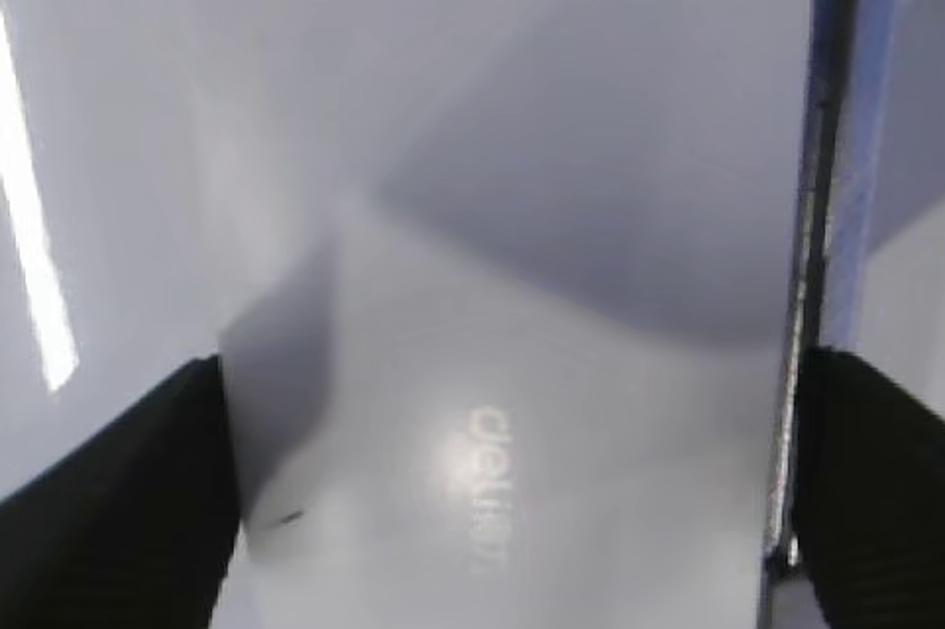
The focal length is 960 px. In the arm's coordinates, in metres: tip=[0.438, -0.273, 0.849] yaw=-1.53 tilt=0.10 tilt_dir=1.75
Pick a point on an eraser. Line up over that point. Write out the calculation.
Eraser: at (507, 289)
Going straight down, the gripper lands at: (512, 414)
Error right in the image ≈ 0.000 m
Error up in the image ≈ 0.023 m
Image right, in the arm's axes = (cos(yaw), sin(yaw)) = (cos(-1.53), sin(-1.53)) = (0.041, -0.999)
Image up, in the arm's axes = (-sin(yaw), cos(yaw)) = (0.999, 0.041)
Move = error right * image right + error up * image up = 0.000 * (0.041, -0.999) + 0.023 * (0.999, 0.041) = (0.023, 0.001) m
Goal = tip + move = (0.438, -0.273) + (0.023, 0.001) = (0.461, -0.272) m
Length of the move = sqrt(0.023^2 + 0.001^2) = 0.023 m
Lined up before moving (within 0.02 m)? 0.023 >= 0.02, so no
